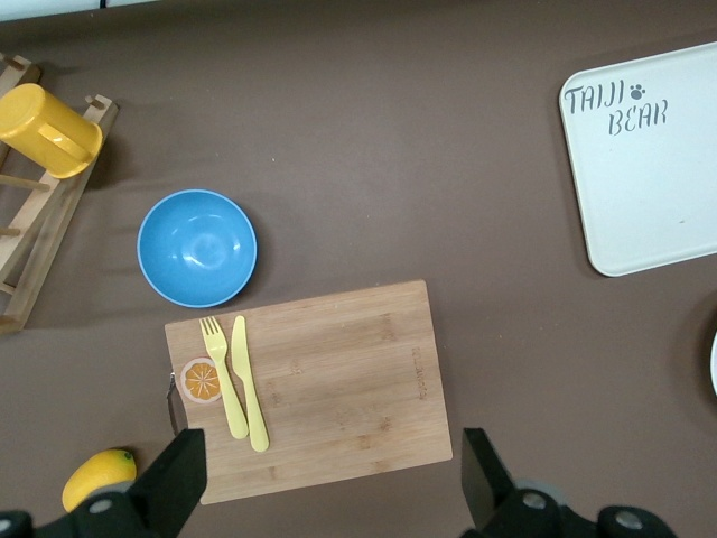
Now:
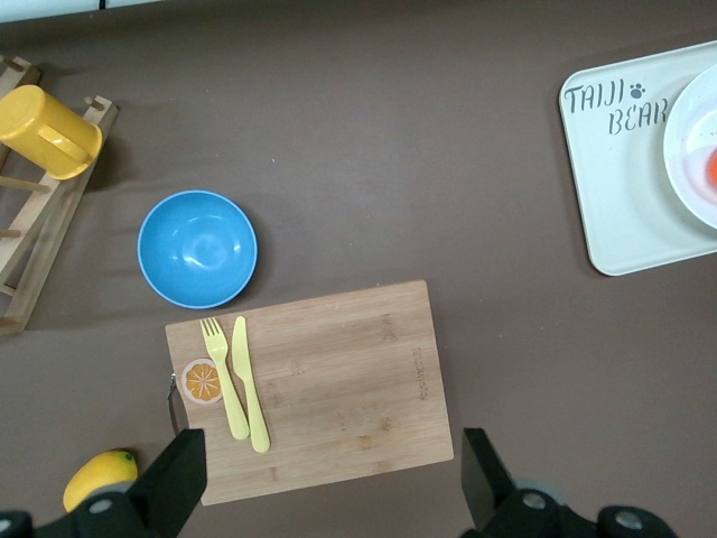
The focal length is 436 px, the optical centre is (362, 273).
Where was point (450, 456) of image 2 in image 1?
[449, 456]
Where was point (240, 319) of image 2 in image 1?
[239, 319]
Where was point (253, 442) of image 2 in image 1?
[252, 441]
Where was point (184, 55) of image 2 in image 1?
[184, 54]
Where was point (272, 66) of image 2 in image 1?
[273, 66]
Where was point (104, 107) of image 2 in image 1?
[105, 105]
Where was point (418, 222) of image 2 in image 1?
[418, 222]
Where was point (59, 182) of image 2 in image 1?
[59, 180]
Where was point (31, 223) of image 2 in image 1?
[31, 222]
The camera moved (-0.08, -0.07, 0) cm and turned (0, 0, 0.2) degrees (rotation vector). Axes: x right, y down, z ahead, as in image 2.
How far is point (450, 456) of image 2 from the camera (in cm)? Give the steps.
Same point in image 1: (449, 456)
Lens distortion: small
With the camera's turn undone = (449, 456) rotated by (0, 0, -0.2) degrees = (450, 456)
Parallax in x = 450 - 450 = 0 px, too small to triangulate
Depth ≈ 55.8 cm
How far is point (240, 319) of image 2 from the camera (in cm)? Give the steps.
Same point in image 1: (239, 319)
Lens distortion: small
With the camera's turn undone = (239, 319) rotated by (0, 0, -0.2) degrees = (239, 319)
Parallax in x = 239 - 240 = -1 px, too small to triangulate
Depth ≈ 53.6 cm
